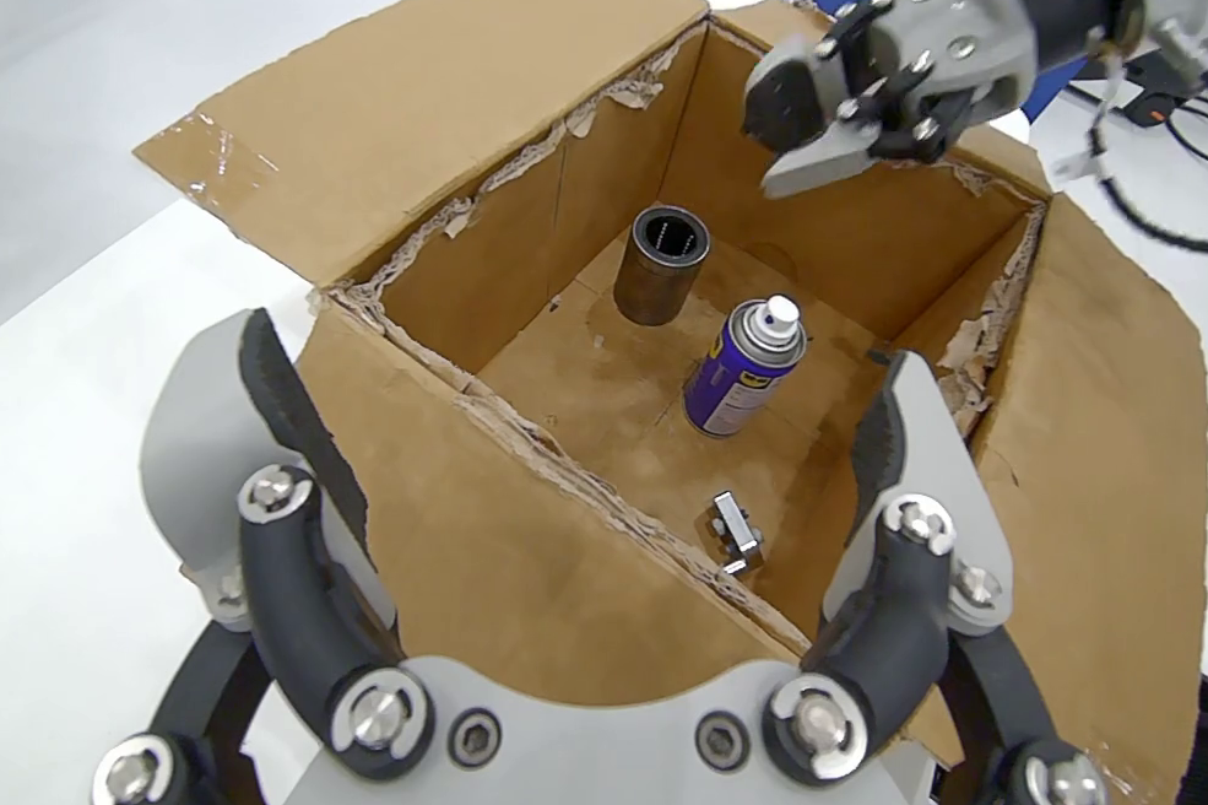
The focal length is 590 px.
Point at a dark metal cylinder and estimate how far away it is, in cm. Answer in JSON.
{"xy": [668, 243], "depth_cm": 39.9}
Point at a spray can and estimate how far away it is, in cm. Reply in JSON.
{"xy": [760, 342], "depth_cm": 30.4}
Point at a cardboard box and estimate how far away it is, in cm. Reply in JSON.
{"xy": [455, 162], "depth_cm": 25.2}
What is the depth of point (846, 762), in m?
0.053
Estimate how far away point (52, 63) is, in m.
1.435
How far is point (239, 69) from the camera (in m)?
1.518
